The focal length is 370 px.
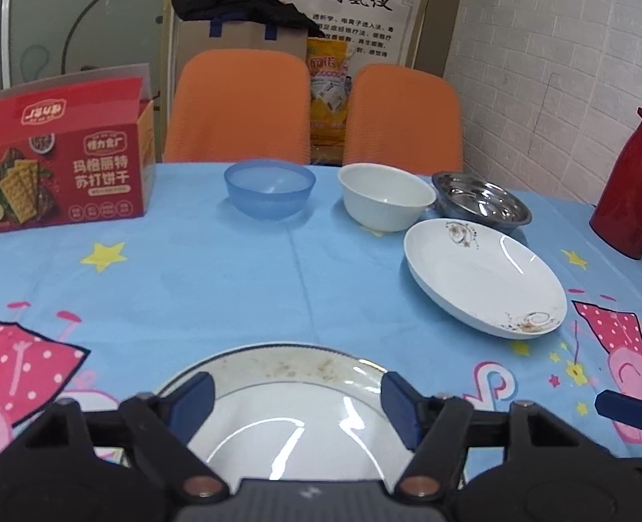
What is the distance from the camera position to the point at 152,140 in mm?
430

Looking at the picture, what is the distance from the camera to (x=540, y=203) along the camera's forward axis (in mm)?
621

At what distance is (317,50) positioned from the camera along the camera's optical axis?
1184 millimetres

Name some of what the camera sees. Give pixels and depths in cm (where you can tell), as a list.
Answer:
- white bowl (384, 202)
- red cracker box (55, 177): 31.5 cm
- steel bowl (481, 202): 49.1 cm
- blue bowl (270, 194)
- deep white plate (484, 276): 37.6 cm

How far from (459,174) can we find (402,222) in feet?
0.59

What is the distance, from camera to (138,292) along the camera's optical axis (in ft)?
0.93

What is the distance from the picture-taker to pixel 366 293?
1.066ft

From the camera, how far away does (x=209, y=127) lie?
87.2 cm

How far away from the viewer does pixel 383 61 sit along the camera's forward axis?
52.10 inches

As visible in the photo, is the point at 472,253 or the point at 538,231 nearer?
the point at 472,253

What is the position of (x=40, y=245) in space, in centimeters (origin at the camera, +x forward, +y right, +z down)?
(31.2, -30.0, -2.3)

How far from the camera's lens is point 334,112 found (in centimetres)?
126.7

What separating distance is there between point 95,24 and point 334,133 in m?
1.07

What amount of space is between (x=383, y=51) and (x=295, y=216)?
1.21m

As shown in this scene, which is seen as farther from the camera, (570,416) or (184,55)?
(184,55)

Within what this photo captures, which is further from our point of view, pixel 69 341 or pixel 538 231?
pixel 538 231

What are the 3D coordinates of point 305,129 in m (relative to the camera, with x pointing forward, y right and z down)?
(0.891, -0.039, -0.332)

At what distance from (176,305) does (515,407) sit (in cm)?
25.5
